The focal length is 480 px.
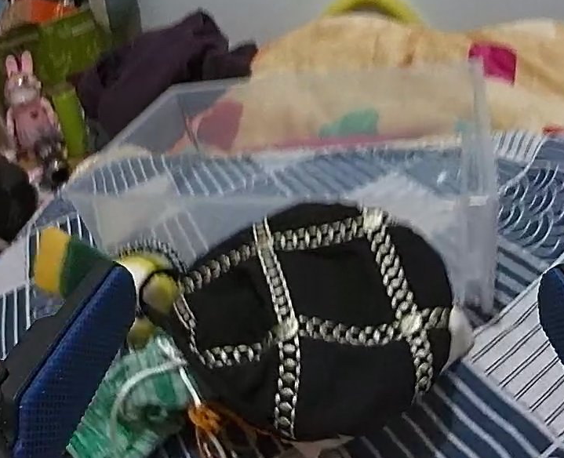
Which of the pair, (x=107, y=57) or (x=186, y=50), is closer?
(x=186, y=50)

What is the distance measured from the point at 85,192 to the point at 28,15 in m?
1.47

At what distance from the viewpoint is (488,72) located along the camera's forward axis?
27.50 inches

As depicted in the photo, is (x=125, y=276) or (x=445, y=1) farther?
(x=445, y=1)

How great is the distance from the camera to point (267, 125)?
0.40 meters

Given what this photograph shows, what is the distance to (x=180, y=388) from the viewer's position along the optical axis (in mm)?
204

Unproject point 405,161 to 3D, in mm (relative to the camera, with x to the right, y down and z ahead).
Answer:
(95, -50, 363)

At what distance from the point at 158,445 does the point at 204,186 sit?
9.16 inches

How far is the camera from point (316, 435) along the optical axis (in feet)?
0.53

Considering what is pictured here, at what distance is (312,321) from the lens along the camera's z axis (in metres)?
0.18

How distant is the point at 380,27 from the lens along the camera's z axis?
82.1cm

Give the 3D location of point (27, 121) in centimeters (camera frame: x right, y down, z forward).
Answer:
(-63.5, -23.5, 106.0)

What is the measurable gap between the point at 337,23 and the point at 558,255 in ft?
2.41

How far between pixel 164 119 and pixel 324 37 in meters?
0.55

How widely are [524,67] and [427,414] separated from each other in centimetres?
68.1

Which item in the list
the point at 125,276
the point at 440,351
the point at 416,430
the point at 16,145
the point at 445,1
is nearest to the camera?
the point at 125,276

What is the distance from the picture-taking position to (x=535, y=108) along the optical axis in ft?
2.00

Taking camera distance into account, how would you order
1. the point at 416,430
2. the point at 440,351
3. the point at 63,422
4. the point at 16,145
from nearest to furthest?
the point at 63,422, the point at 440,351, the point at 416,430, the point at 16,145

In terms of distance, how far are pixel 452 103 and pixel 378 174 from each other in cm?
7.7

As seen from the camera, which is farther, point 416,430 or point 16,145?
point 16,145

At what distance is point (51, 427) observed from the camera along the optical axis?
0.264ft

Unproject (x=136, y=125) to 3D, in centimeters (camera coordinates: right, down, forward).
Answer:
(-11.3, -7.6, 35.7)

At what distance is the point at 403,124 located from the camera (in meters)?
0.36
